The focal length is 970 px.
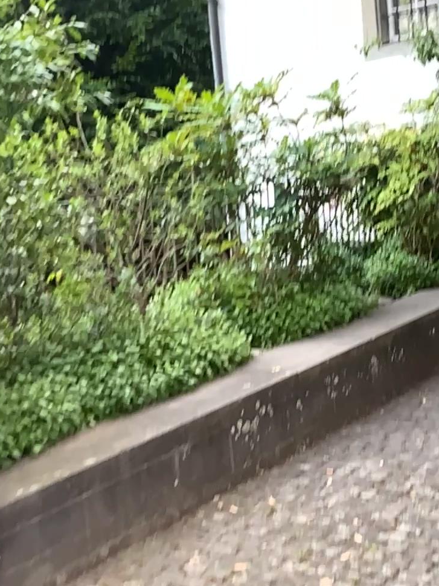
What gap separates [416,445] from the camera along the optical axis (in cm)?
487

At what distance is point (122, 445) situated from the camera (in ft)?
13.1

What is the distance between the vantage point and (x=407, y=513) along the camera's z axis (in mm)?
4020

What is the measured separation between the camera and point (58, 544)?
3.59m

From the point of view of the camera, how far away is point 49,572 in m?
3.55

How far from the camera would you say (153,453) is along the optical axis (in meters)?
4.09

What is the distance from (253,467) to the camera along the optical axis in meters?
4.73

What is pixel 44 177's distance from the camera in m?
4.14

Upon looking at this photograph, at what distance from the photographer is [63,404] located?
418 cm
